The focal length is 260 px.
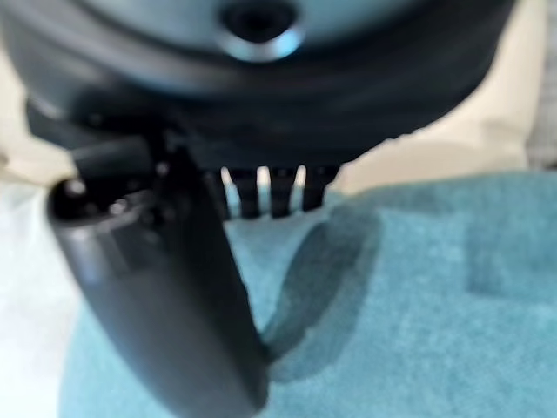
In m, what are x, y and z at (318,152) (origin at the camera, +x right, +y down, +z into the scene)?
(0.011, -0.017, 0.069)

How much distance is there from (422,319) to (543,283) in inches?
1.76

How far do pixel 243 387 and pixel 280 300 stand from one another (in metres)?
0.034

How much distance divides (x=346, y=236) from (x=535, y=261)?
71 millimetres

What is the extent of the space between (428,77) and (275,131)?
0.030m

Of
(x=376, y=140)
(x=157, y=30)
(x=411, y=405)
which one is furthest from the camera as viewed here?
(x=411, y=405)

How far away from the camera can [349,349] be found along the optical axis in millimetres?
101

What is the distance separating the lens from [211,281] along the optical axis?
6.9 centimetres

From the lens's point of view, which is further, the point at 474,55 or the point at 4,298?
the point at 4,298

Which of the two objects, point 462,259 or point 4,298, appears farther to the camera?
point 4,298

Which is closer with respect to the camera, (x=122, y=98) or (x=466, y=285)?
(x=122, y=98)

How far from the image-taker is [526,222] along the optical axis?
0.107m

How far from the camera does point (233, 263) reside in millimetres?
75

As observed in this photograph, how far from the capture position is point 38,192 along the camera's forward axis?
0.356 metres

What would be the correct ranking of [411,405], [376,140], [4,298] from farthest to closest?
[4,298] > [411,405] > [376,140]

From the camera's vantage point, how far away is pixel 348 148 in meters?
0.066

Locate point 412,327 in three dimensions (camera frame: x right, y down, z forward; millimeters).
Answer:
(51, 42, 100)

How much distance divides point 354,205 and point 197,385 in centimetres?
8.6

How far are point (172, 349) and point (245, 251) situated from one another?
46mm

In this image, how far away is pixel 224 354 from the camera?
0.076 meters

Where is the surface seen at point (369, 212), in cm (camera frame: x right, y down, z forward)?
(4.1, -0.2, 11.7)

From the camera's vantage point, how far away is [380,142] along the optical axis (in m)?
0.063

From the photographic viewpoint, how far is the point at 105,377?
0.115m
